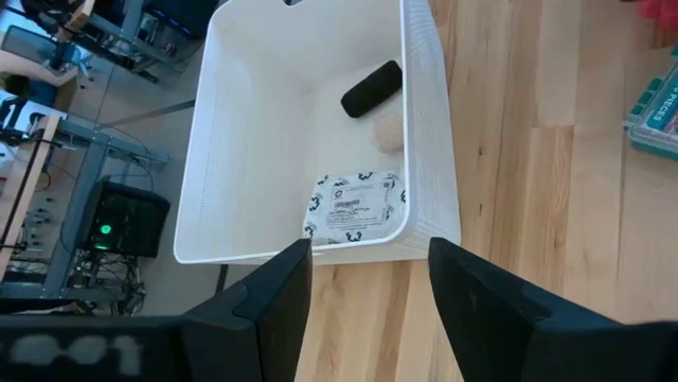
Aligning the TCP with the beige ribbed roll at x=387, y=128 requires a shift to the right.
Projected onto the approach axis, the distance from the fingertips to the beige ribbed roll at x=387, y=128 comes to 43 centimetres.
